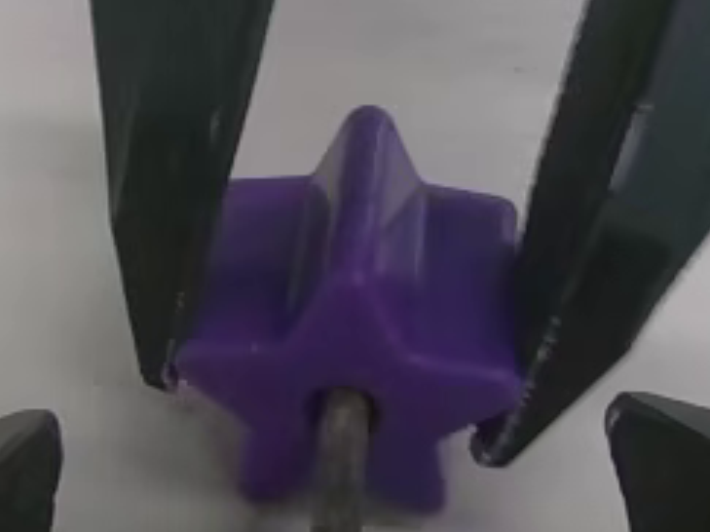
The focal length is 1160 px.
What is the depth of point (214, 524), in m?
0.12
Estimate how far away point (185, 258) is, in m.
0.10
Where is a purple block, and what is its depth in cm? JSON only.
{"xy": [355, 273], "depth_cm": 9.7}
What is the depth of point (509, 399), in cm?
10.2
